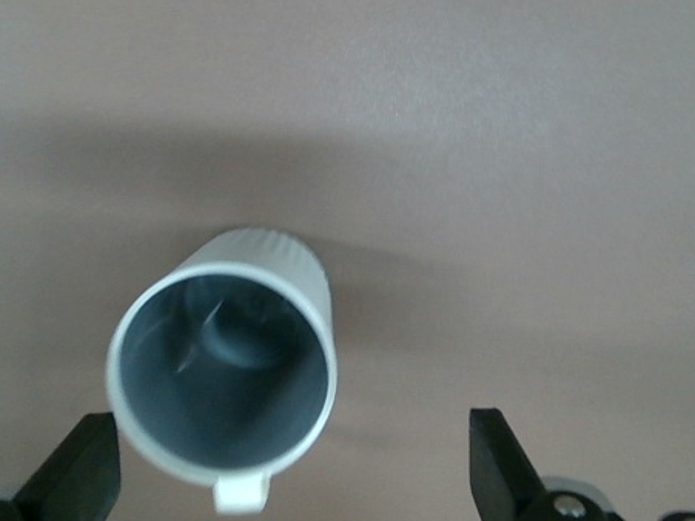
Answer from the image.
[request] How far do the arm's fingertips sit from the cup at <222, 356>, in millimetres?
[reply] approximately 129 mm
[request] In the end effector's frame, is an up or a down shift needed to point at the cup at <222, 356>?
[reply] down
